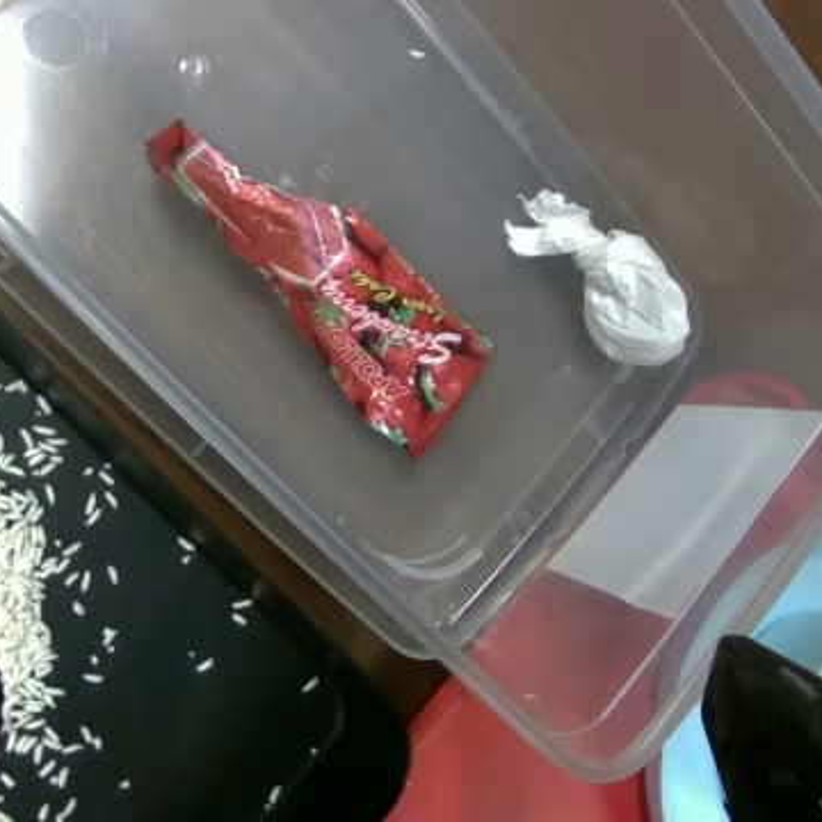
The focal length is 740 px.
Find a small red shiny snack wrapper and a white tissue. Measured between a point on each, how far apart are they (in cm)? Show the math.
Small red shiny snack wrapper: at (405, 352), depth: about 26.0 cm
White tissue: at (638, 323), depth: about 26.9 cm
Offset across the image: about 8.6 cm
Depth offset = 26.9 - 26.0 = 0.9 cm
Straight-line distance = sqrt(offset across the image^2 + depth offset^2) = sqrt(8.6^2 + 0.9^2) = 8.6 cm
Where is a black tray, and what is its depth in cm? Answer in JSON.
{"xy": [211, 734], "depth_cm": 24.7}
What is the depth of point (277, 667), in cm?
25.4
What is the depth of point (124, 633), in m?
0.240
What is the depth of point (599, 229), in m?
0.291
